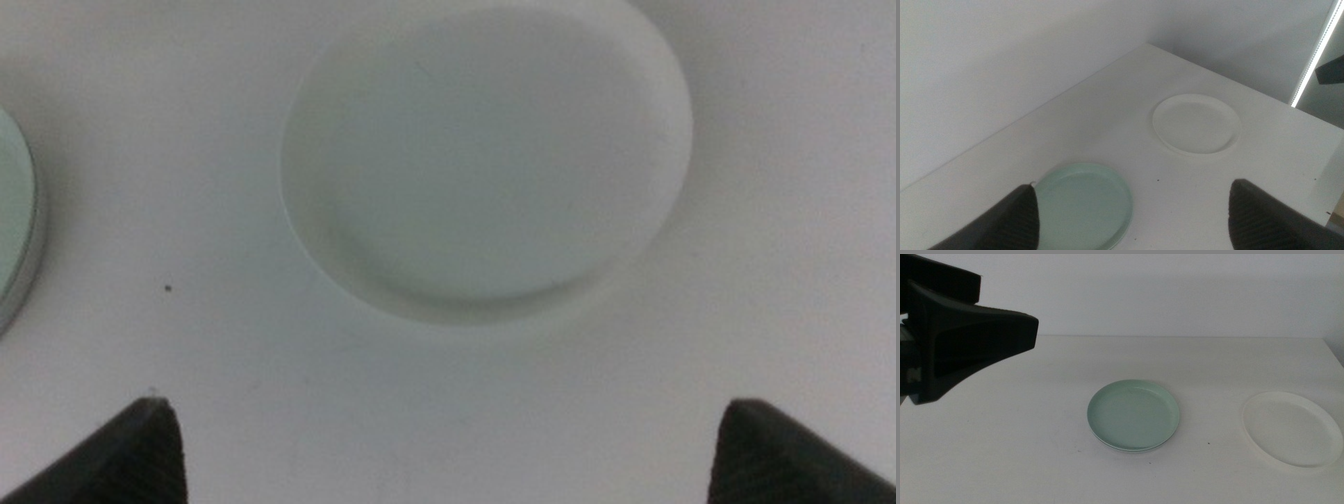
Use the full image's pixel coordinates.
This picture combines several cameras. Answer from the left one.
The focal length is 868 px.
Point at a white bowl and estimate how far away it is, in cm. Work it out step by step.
Location: (485, 139)
Edge pixels: (315, 262), (656, 31)
Span in pixels = sqrt((656 - 315)^2 + (262 - 31)^2) = 412 px
Actual span: about 18.3 cm
Distance = focal length * actual span / span in pixels = 868 * 18.3 / 412 = 38.6 cm
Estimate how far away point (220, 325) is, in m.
0.40
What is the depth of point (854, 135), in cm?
37.4
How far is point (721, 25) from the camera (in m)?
0.40
